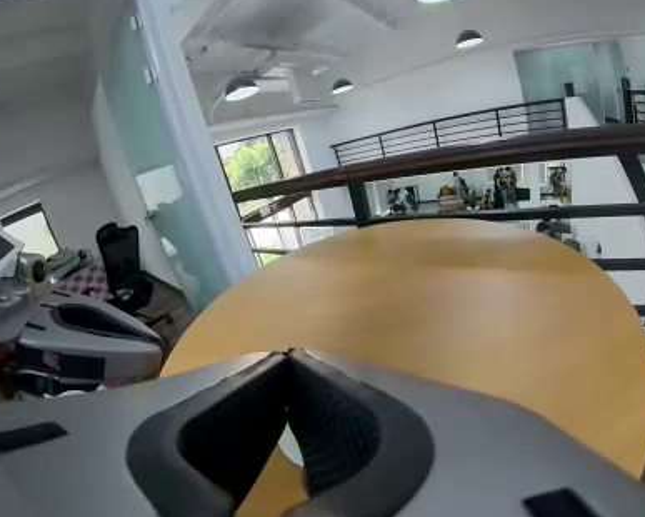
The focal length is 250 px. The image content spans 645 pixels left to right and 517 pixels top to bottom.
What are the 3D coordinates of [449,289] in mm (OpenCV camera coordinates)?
(269, 70, 518)

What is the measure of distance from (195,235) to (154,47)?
111.6 centimetres

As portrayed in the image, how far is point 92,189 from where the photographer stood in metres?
2.567

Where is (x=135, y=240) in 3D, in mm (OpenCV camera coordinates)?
(-1593, -110, 1814)

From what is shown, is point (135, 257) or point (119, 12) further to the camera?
point (135, 257)

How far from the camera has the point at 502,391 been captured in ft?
0.979

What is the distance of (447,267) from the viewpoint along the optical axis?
1.919 ft

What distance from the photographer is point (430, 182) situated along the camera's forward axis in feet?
18.803

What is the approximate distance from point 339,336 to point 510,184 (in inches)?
251.83

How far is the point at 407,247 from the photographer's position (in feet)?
2.393

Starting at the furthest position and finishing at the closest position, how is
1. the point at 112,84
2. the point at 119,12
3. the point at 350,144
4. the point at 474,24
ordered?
the point at 350,144, the point at 474,24, the point at 112,84, the point at 119,12

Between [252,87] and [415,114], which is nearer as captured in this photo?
[252,87]

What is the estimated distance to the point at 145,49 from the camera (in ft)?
2.800

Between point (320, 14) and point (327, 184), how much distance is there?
4729mm

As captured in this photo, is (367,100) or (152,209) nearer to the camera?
(152,209)

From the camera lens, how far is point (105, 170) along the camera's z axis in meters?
2.542

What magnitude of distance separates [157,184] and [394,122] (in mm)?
6235

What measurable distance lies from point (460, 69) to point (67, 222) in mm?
8023

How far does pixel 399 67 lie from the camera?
5047mm

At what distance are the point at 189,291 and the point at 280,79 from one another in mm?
3800

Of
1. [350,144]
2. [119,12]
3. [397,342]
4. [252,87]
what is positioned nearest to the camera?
[397,342]

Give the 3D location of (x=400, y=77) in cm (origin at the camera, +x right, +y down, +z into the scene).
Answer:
(207.7, -440.8, 522.6)

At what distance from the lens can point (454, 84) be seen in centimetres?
478.2
